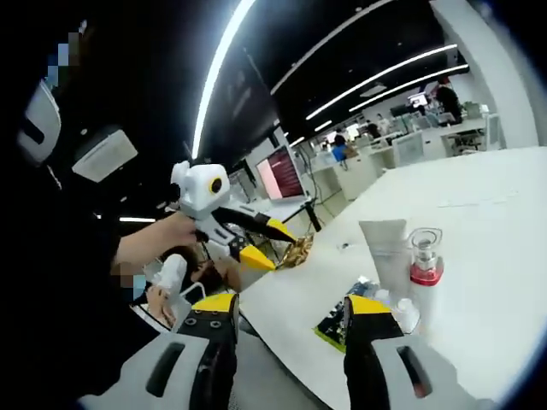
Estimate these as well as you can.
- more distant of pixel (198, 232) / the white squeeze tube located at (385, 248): Pixel (198, 232)
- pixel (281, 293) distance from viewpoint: 46 cm
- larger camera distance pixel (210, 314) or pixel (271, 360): Pixel (271, 360)
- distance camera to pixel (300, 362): 22 cm
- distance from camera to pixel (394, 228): 16 cm
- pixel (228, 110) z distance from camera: 75 cm
